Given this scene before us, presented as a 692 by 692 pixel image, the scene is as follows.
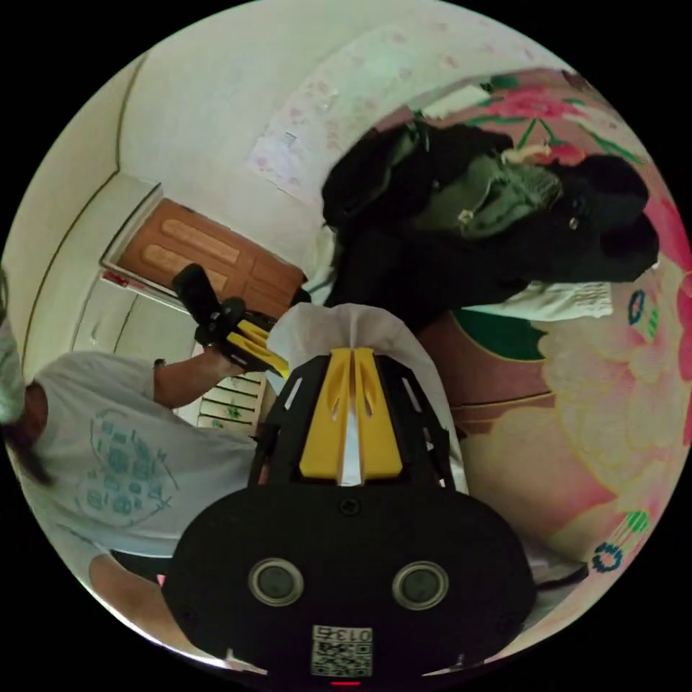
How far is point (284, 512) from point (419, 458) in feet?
0.153

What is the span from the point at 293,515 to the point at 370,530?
2.0cm

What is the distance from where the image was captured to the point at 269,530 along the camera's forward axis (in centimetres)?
3.8

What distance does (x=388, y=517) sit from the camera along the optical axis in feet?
0.138

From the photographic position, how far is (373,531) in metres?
0.039

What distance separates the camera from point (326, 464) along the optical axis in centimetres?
6.2

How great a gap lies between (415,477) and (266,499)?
46 mm

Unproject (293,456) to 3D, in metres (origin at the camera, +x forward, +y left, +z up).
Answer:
(0.063, 0.019, -0.035)

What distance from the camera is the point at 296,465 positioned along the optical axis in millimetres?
61

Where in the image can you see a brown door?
(209,259)

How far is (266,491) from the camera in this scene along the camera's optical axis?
0.047m

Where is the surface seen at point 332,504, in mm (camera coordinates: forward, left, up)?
(45, 4, -40)

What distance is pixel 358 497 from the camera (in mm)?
47

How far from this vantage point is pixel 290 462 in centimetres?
6.1

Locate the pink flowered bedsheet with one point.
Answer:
(613, 404)
